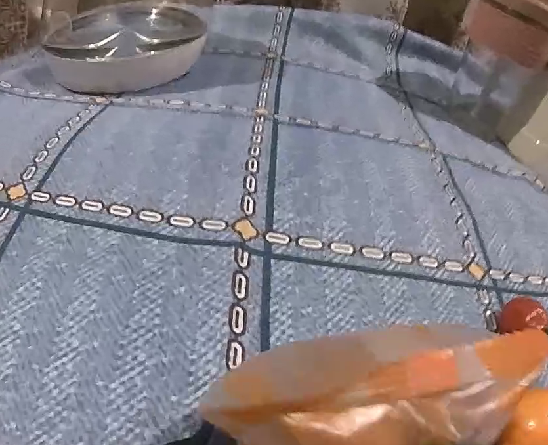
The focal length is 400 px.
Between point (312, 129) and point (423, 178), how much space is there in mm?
85

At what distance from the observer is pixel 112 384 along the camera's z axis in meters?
0.126

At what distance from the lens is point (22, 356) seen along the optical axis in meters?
0.125

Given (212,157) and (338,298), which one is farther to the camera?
(212,157)

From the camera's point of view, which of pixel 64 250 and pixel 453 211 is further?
pixel 453 211

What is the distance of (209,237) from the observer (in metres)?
0.187

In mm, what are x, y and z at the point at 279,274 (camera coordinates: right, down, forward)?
(2, 23, 178)

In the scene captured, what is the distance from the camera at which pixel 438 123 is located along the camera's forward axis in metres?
0.352

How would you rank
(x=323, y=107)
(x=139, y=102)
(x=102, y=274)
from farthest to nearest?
(x=323, y=107), (x=139, y=102), (x=102, y=274)

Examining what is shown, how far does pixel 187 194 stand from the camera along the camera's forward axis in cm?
20.6

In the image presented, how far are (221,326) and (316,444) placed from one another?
0.096m

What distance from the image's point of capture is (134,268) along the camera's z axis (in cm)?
16.6

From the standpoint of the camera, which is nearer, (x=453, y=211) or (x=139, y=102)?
(x=453, y=211)

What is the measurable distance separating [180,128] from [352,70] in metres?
0.224

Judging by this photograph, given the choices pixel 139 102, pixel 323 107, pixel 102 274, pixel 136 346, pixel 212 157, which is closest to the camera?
pixel 136 346

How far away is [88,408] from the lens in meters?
0.118

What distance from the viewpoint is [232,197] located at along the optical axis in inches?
8.27

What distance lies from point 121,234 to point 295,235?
0.084m

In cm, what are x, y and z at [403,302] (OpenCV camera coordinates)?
(6.0, 3.7, 17.9)

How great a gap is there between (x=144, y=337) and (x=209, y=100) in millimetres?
206

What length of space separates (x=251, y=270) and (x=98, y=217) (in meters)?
0.080

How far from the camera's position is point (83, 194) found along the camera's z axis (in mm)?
194

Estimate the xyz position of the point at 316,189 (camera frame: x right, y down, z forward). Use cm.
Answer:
(2.4, -1.9, 22.8)
